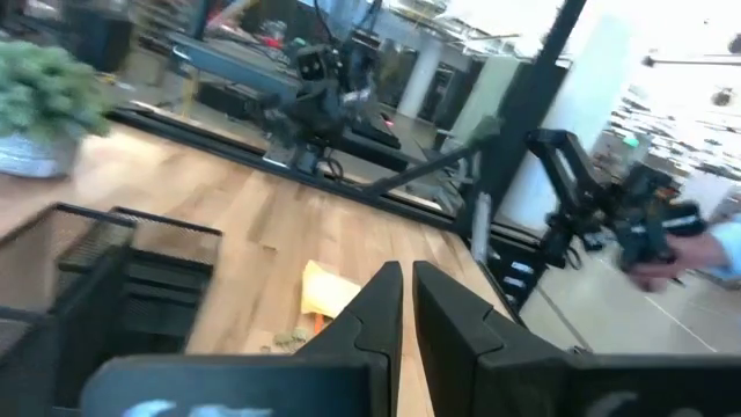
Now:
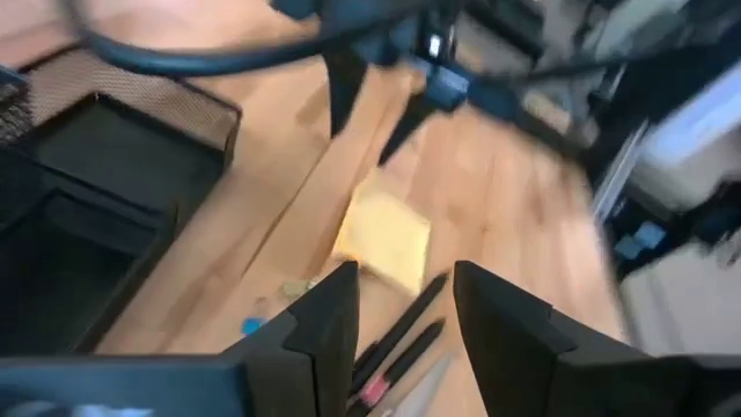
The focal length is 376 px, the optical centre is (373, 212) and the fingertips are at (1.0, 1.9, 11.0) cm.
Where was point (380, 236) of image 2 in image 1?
[330, 298]
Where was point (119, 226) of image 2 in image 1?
[171, 310]
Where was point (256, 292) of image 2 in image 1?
[259, 343]
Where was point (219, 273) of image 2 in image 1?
[231, 337]
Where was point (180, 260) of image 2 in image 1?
[202, 334]
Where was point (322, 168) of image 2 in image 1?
[276, 266]
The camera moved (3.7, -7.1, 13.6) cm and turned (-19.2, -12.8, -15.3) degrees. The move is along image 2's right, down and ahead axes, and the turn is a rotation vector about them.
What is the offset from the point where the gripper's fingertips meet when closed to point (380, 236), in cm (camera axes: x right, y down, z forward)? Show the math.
In image 1: (330, 298)
Lens distortion: small
With the camera's turn undone = (330, 298) rotated by (19.2, 12.8, 15.3) degrees = (410, 168)
Parallax in y = 168 - 236 = -68 px
Pixels from centre = 168 - 212 = -44 px
Depth = (focal length * move down - pixels from centre * move ahead) / parallax = (376 * (-7.1) - (-44) * 13.6) / (-68) = (-2669.6 - (-598.4)) / (-68) = -2071.2 / (-68) = 30.5 cm
Right of the camera = (x - centre x) * depth / focal length = (380 - 373) * 30.5 / 376 = 0.6 cm
Down from the camera = (y - centre y) * depth / focal length = (236 - 212) * 30.5 / 376 = 1.9 cm
Offset = (right, down, depth) - fingertips = (0.6, 1.9, 30.5) - (1.0, 1.9, 11.0) = (-0.4, 0.0, 19.5) cm
If I closed now, would that point be between the fingertips? no
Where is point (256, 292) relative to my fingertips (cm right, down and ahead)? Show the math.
In image 1: (259, 343)
Lens distortion: small
With the camera's turn undone = (259, 343) rotated by (19.2, 12.8, 15.3) degrees = (338, 190)
Parallax in y = 190 - 292 = -102 px
Pixels from centre = 190 - 212 = -22 px
Depth = (focal length * move down - pixels from centre * move ahead) / parallax = (376 * (-7.1) - (-22) * 13.6) / (-102) = (-2669.6 - (-299.2)) / (-102) = -2370.4 / (-102) = 23.2 cm
Right of the camera = (x - centre x) * depth / focal length = (256 - 373) * 23.2 / 376 = -7.2 cm
Down from the camera = (y - centre y) * depth / focal length = (292 - 212) * 23.2 / 376 = 4.9 cm
Offset = (right, down, depth) - fingertips = (-7.2, 4.9, 23.2) - (1.0, 1.9, 11.0) = (-8.2, 3.0, 12.2) cm
If I closed now, would that point be between the fingertips? no
